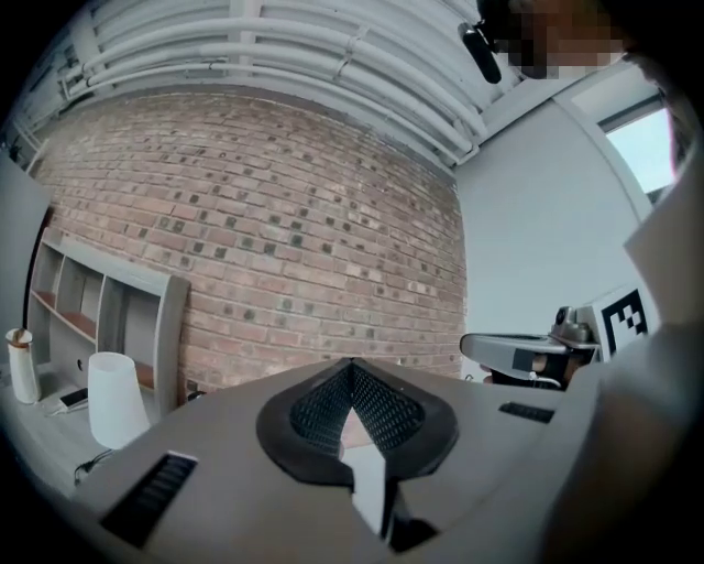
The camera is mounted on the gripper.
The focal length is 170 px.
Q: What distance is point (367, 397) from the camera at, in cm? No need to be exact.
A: 9
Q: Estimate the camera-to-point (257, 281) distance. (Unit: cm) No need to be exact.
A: 51
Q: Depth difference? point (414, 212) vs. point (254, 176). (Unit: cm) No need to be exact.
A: 31
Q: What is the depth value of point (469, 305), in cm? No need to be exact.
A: 93
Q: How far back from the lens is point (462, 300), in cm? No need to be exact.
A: 92
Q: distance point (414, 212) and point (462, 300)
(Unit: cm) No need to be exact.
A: 61
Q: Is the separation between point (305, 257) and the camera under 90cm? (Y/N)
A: Y.
